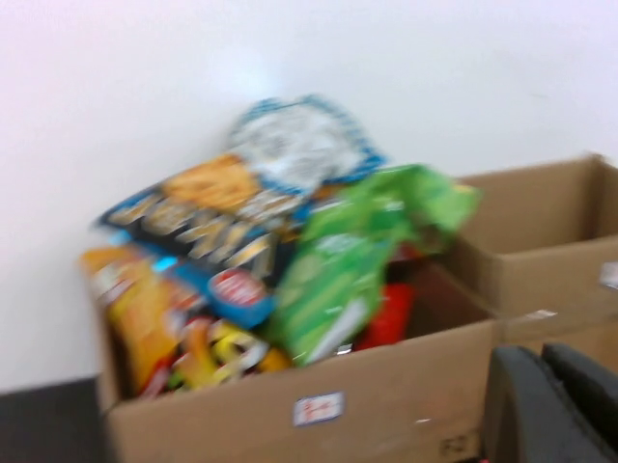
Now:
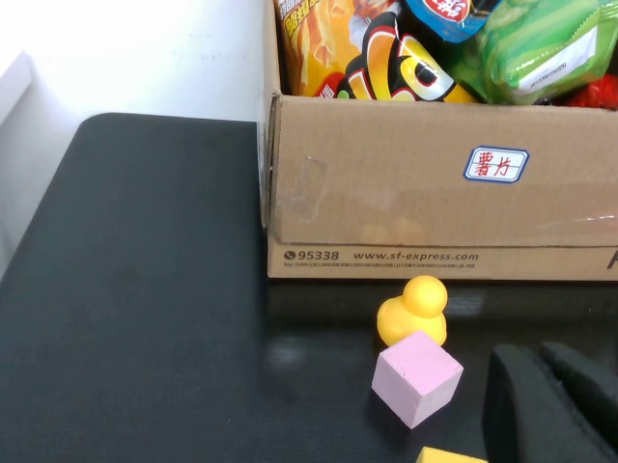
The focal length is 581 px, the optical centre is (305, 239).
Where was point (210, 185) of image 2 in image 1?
out of view
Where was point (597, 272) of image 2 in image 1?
[434, 461]
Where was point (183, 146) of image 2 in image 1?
[37, 428]
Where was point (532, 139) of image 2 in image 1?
[340, 381]
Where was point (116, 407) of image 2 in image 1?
out of view
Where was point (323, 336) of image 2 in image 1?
out of view
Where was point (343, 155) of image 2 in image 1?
[183, 441]
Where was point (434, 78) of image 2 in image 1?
[248, 348]
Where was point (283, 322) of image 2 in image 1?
out of view
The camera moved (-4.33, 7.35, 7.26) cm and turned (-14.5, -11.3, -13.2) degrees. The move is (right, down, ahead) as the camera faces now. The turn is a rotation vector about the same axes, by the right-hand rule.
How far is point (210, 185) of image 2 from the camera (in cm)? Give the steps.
Match in image 1: out of view, so can't triangulate
Depth by eye: about 53.5 cm
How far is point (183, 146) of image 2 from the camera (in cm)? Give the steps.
Match in image 1: (37, 428)
Lens distortion: small
Without the rotation = (37, 428) rotated by (14.5, 11.3, 13.2) degrees = (156, 222)
Parallax in y = 222 - 146 = 76 px
Pixels from centre = 222 - 239 = -17 px
Depth = (focal length * move down - pixels from centre * move ahead) / parallax = (581 * 7.35 - (-17) * 7.26) / 76 = (4270.35 - (-123.42)) / 76 = 4393.77 / 76 = 57.8 cm
